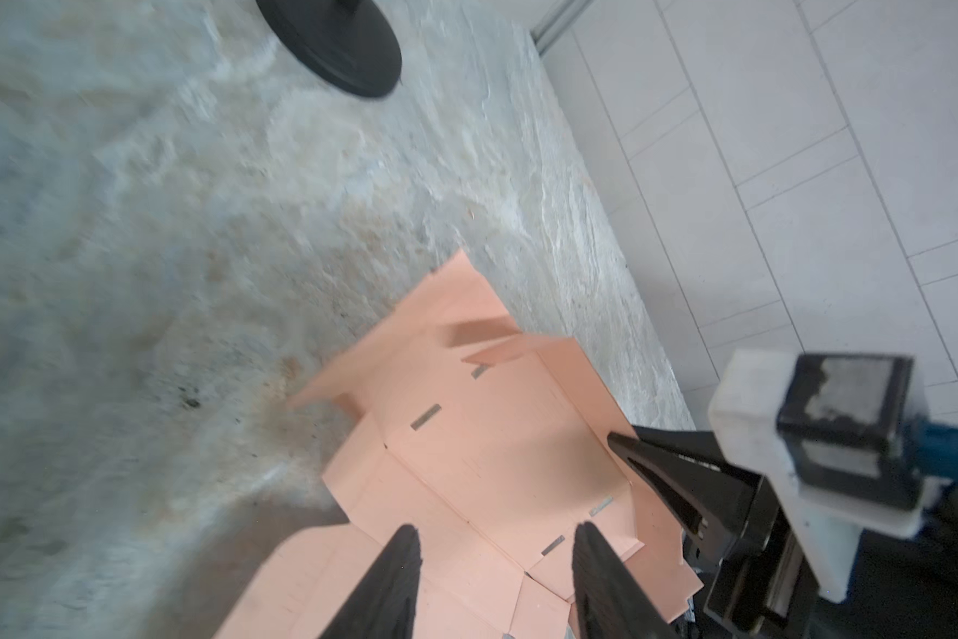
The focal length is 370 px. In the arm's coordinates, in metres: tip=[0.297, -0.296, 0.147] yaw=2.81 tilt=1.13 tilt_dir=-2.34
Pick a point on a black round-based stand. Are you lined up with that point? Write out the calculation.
Black round-based stand: at (330, 24)
Spot straight below the gripper: (315, 547)
Offset right in the picture ~ -0.067 m, ignoring height (the point only appears right of the landing spot because of the viewpoint)
Offset up in the picture ~ 0.329 m
Picture right, in the arm's axes = (cos(yaw), sin(yaw)) = (cos(2.81), sin(2.81)) = (-0.946, 0.326)
Picture up, in the arm's axes = (-sin(yaw), cos(yaw)) = (-0.326, -0.946)
Move = offset right * picture right + offset up * picture up = -0.067 * (-0.946, 0.326) + 0.329 * (-0.326, -0.946) = (-0.044, -0.333) m
Goal = tip + move = (0.297, -0.296) + (-0.044, -0.333) = (0.253, -0.629) m
Distance to move = sqrt((-0.044)**2 + (-0.333)**2) = 0.336 m
Lined up (within 0.02 m)? 0.336 >= 0.02, so no
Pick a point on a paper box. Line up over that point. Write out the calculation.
Paper box: at (476, 456)
Spot straight below the gripper: (315, 547)
Offset right in the picture ~ 0.080 m
Offset up in the picture ~ 0.045 m
Picture right, in the arm's axes = (cos(yaw), sin(yaw)) = (cos(2.81), sin(2.81)) = (-0.946, 0.326)
Picture up, in the arm's axes = (-sin(yaw), cos(yaw)) = (-0.326, -0.946)
Move = offset right * picture right + offset up * picture up = 0.080 * (-0.946, 0.326) + 0.045 * (-0.326, -0.946) = (-0.090, -0.016) m
Goal = tip + move = (0.297, -0.296) + (-0.090, -0.016) = (0.207, -0.312) m
Distance to move = sqrt((-0.090)**2 + (-0.016)**2) = 0.091 m
Lined up before moving (within 0.02 m)? 0.091 >= 0.02, so no
